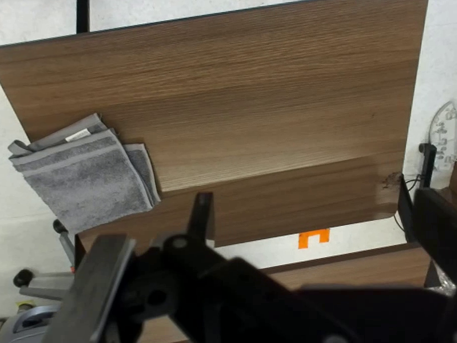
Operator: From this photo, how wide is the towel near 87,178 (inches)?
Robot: Around 7.2 inches, I'd say.
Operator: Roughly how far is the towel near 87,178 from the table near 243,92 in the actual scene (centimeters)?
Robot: ~28.0 centimeters
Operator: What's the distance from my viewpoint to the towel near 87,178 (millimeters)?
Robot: It's 579 millimeters away.
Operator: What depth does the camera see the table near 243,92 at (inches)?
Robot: I'd estimate 21.7 inches.
